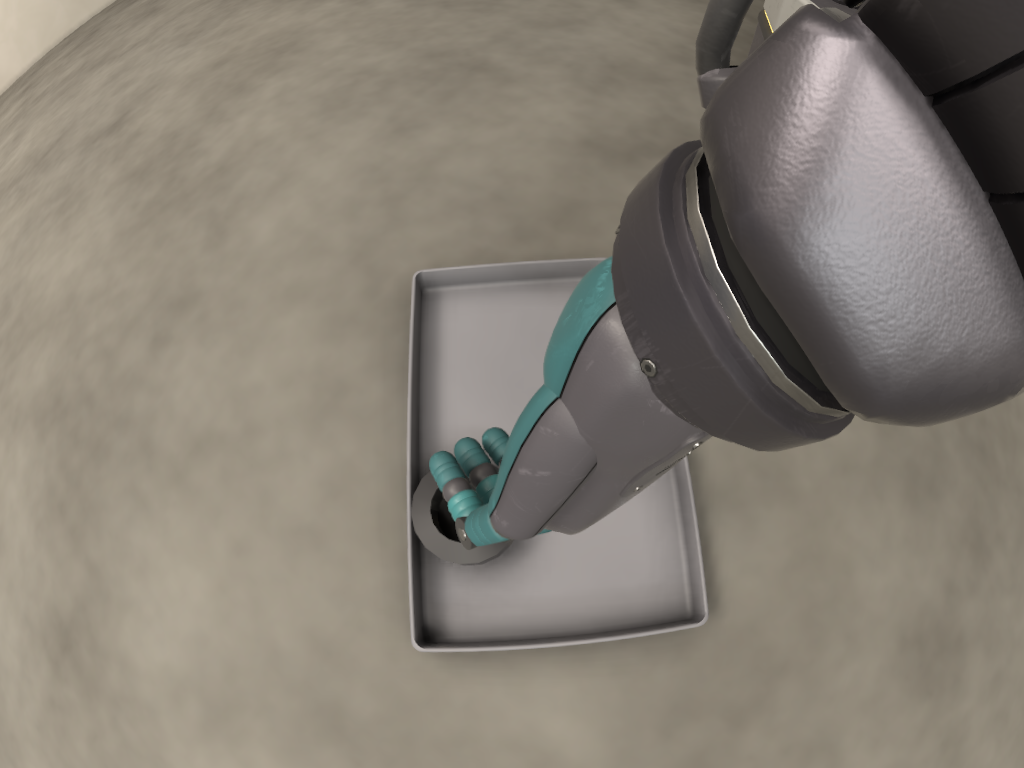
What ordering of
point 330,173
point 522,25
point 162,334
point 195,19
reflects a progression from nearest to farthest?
point 162,334 → point 330,173 → point 522,25 → point 195,19

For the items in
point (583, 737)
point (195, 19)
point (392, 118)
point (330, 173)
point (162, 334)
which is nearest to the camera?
point (583, 737)

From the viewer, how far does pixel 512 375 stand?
461 millimetres

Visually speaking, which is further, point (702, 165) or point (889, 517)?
point (889, 517)

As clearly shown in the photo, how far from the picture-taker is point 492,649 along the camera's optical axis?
333 millimetres

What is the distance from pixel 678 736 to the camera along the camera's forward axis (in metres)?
0.32

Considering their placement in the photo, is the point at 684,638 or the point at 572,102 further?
the point at 572,102

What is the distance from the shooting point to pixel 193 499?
16.50 inches

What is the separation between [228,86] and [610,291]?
109.8cm

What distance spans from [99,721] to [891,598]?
34.68 inches

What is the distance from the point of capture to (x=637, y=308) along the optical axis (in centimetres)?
7.8

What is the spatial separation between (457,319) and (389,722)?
393 millimetres

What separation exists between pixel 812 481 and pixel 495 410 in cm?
32.6

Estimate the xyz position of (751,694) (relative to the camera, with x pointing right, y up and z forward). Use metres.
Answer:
(0.215, -0.279, 0.332)

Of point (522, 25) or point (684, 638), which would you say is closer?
point (684, 638)

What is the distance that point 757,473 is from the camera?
0.42 m

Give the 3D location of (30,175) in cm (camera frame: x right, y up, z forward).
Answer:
(-133.9, 58.0, 76.1)

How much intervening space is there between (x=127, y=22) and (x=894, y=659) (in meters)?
3.09

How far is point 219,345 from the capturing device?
49.3cm

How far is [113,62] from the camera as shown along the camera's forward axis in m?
1.01

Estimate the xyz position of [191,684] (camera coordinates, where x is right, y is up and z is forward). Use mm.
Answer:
(-320, -300, 340)

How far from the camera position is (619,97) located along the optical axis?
25.87 inches

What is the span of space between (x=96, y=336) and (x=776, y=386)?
78.4 cm
